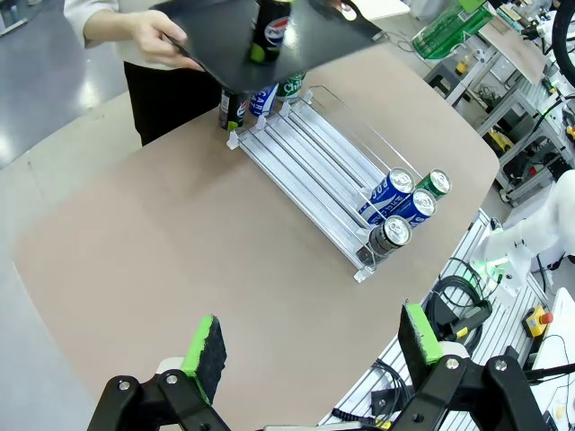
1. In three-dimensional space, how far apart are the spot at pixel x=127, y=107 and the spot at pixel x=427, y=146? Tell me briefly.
~159.4 centimetres
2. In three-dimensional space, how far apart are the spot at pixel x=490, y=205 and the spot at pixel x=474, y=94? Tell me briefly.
~126.3 centimetres
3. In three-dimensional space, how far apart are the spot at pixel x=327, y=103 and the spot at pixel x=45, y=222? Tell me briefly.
~67.7 centimetres
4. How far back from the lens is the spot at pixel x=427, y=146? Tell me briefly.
Its depth is about 80.4 centimetres.
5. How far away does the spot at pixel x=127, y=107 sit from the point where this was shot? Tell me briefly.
163.1 centimetres, roughly.
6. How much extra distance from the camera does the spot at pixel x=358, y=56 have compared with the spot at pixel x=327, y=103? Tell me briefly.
Roughly 13.8 centimetres.
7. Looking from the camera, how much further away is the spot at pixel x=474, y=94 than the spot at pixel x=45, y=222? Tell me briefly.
It's 216.2 centimetres farther away.
